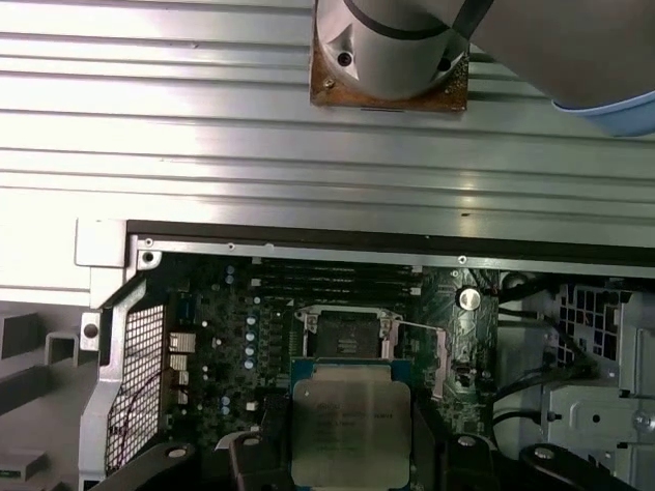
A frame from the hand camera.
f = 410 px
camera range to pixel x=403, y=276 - 0.39 meters.
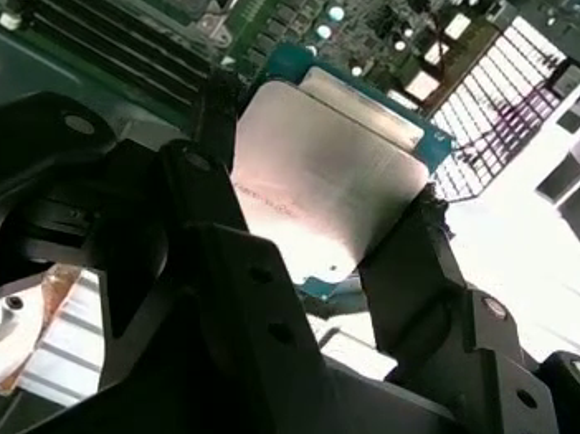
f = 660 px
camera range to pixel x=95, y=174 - 0.10 meters.
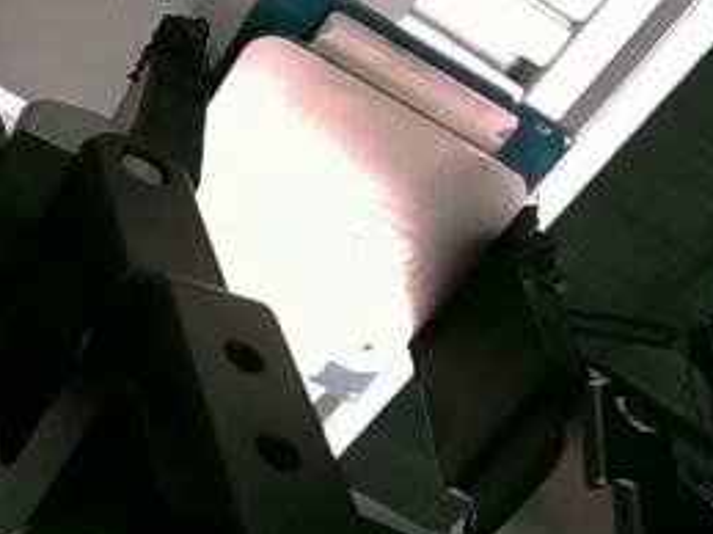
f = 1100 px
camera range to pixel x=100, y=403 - 0.09 meters.
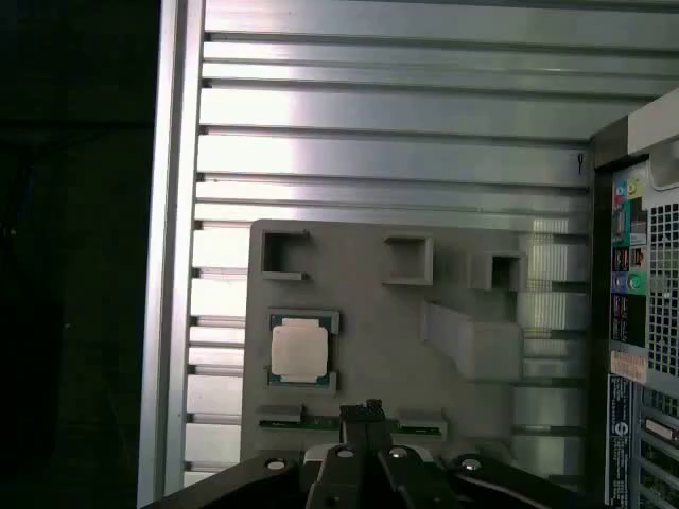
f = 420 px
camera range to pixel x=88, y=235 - 1.19 meters.
